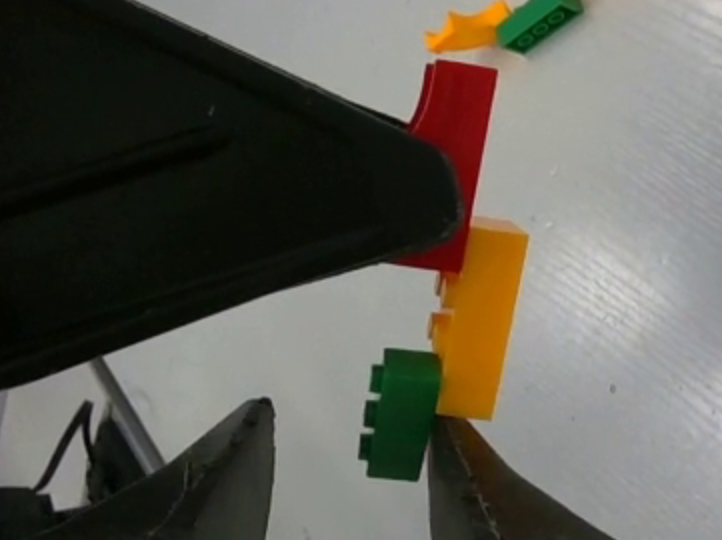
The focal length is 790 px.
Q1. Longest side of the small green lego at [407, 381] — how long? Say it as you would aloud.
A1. one inch

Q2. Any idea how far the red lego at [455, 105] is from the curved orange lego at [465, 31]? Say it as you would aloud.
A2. nine inches

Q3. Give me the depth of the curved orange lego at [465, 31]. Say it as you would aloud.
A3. thirteen inches

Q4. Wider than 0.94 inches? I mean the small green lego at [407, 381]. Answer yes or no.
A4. no

